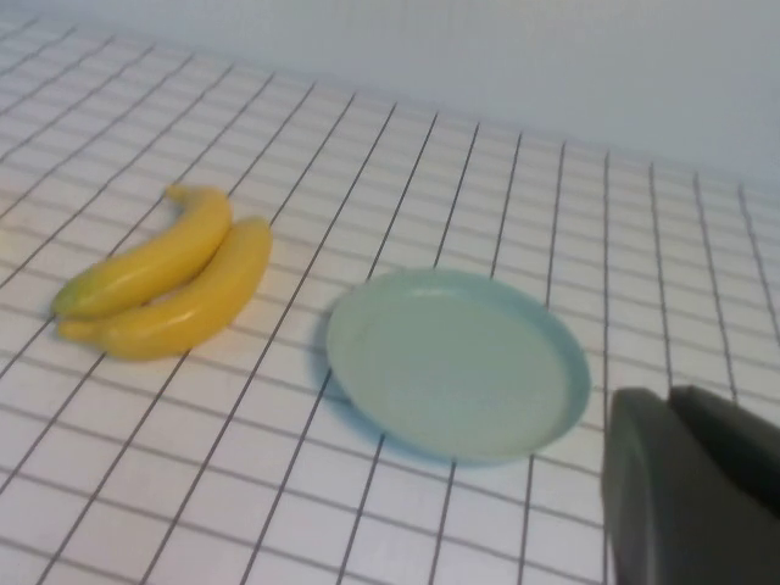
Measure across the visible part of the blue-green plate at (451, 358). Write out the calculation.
Actual span ≈ 19.0 cm
Opposite edges: (326, 333), (588, 398)
Span in pixels = √((588 − 326)² + (398 − 333)²) = 270 px
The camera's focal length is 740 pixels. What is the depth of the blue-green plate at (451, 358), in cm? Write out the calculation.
Depth = focal length × actual span / span in pixels = 740 × 19.0 / 270 = 52.1 cm
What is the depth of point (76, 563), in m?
0.401
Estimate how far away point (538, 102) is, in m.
0.810
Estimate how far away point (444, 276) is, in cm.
59.6
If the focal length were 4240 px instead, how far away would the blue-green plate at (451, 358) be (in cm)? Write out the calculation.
Depth = focal length × actual span / span in pixels = 4240 × 19.0 / 270 = 298.4 cm
